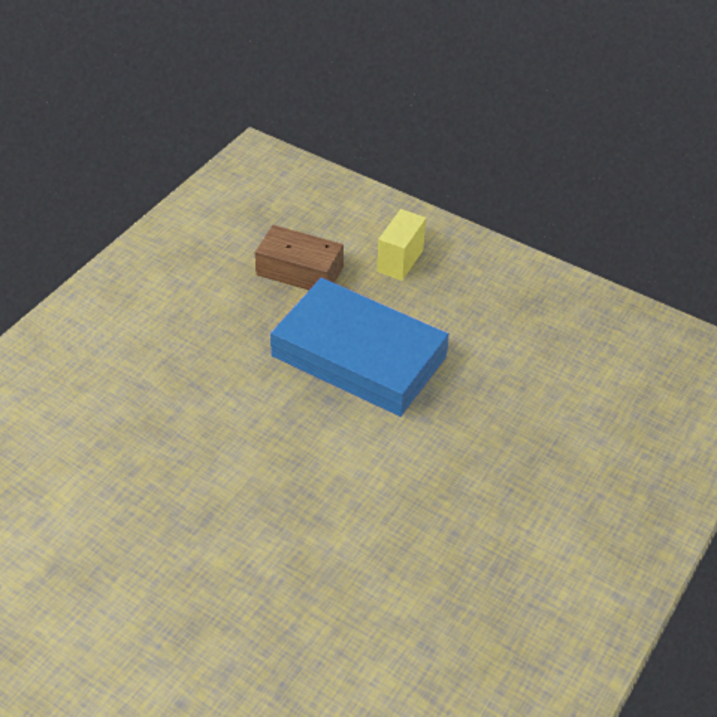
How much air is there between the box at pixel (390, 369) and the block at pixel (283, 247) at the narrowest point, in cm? 0.9 cm
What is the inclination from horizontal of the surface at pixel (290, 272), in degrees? 90°
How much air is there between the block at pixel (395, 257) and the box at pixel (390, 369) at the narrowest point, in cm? 6.3 cm
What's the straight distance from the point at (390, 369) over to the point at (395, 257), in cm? 14.8 cm
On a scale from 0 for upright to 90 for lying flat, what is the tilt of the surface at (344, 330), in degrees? 90°
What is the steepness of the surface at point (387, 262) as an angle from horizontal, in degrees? 90°
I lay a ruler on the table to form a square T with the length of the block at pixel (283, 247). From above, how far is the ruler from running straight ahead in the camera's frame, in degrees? 21°
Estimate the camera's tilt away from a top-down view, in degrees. 42°
